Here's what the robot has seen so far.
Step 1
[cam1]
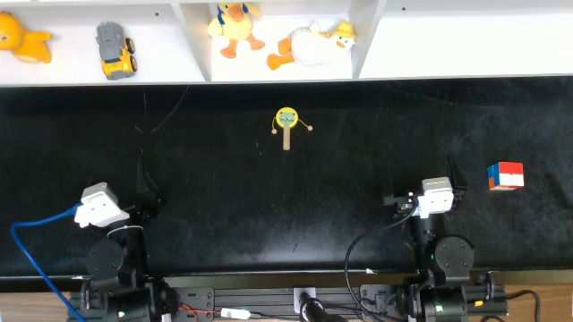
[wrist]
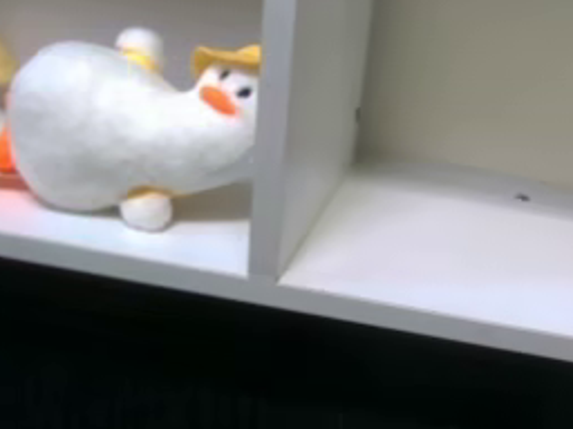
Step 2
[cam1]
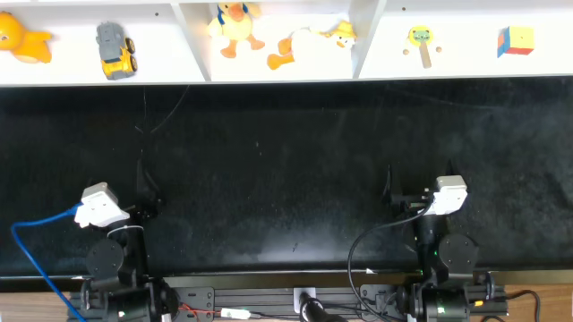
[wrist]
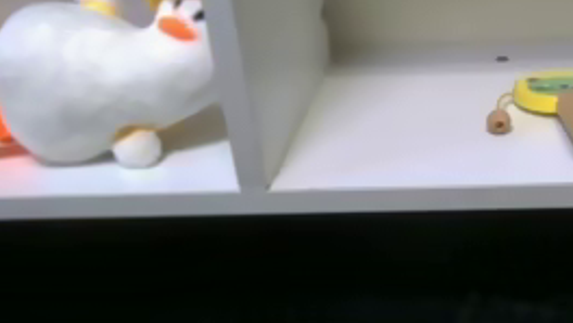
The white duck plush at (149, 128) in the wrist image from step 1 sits 339 mm from the camera.
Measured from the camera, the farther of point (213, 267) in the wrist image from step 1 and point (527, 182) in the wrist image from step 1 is point (527, 182) in the wrist image from step 1.
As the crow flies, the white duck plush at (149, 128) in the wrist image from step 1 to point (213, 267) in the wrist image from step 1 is 66 mm.
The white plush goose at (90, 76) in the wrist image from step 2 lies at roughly 343 mm from the camera.
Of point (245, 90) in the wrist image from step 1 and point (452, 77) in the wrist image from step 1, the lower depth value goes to point (245, 90) in the wrist image from step 1.
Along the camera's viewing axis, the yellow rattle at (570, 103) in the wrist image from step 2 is 336 mm out.
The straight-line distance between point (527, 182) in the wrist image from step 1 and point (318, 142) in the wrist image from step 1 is 187 mm.
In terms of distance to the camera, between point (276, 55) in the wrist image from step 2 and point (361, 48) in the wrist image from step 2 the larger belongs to point (361, 48) in the wrist image from step 2.
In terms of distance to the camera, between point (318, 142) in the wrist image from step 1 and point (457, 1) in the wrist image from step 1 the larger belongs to point (457, 1) in the wrist image from step 1.
